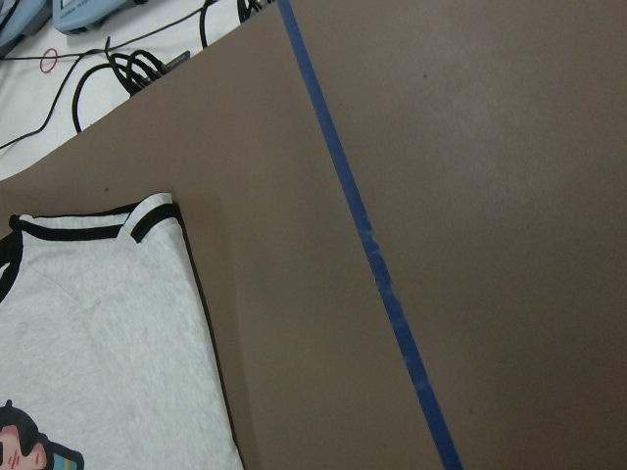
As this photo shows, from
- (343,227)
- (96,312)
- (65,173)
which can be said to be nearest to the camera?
(343,227)

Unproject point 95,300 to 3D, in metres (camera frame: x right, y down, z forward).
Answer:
(-0.186, 0.056, 0.384)

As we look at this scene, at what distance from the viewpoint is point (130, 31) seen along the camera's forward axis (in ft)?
2.036

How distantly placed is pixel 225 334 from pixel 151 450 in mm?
101

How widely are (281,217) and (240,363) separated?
108 mm

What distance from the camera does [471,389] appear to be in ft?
0.840

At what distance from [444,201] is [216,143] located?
194 millimetres

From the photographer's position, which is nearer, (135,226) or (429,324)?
(429,324)

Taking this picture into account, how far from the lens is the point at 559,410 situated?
237mm

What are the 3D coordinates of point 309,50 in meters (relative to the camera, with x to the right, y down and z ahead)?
(-0.004, -0.144, 0.356)

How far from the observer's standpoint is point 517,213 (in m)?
0.266

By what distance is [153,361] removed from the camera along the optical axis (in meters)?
0.344

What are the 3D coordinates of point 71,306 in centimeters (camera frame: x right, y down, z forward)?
(-21.4, 6.5, 39.8)

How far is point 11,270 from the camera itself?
0.442 meters

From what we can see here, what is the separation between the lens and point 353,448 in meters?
0.276

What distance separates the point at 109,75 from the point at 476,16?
50.6 centimetres

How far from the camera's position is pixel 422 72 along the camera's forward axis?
1.022ft

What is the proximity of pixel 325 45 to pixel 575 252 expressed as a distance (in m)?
0.230

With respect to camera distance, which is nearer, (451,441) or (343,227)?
(451,441)

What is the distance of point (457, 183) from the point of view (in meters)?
0.285

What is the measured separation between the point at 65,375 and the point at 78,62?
1.564 ft

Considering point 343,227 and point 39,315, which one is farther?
point 39,315

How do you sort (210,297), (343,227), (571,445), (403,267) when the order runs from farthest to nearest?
(210,297) > (343,227) > (403,267) > (571,445)
